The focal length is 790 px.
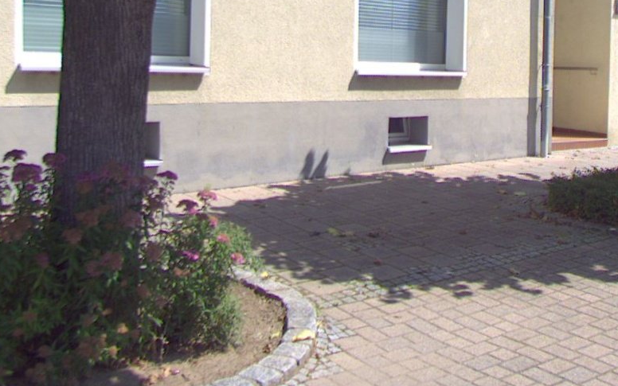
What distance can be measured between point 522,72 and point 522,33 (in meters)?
0.52

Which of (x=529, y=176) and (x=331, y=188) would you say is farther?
(x=529, y=176)

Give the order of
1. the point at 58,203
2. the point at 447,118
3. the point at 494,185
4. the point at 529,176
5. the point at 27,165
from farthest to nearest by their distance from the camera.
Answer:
the point at 447,118 → the point at 529,176 → the point at 494,185 → the point at 58,203 → the point at 27,165

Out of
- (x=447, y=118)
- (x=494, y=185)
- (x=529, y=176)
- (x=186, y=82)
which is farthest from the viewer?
(x=447, y=118)

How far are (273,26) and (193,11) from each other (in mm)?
835

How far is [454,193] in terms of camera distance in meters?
8.07

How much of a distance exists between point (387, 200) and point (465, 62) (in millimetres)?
3096

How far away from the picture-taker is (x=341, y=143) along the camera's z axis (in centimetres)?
898

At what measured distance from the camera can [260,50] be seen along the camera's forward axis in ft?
27.0

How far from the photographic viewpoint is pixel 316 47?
28.3 feet

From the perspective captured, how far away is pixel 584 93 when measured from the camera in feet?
41.4

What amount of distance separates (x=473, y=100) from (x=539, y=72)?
1365 mm

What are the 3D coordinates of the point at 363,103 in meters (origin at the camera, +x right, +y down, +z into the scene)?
(0.64, -0.98, 9.09)

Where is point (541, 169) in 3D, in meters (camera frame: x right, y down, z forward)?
(2.85, -0.25, 9.51)

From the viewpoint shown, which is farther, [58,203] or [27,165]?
[58,203]

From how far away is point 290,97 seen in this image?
852 centimetres

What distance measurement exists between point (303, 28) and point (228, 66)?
101cm

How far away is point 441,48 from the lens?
10.2 metres

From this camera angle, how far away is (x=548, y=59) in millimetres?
13085

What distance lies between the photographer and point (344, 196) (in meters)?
7.84

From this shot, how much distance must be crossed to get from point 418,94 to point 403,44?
2.26 feet

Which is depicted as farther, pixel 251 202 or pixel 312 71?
pixel 312 71

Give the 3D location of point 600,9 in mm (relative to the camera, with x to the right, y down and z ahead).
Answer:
(4699, -2813, 12176)
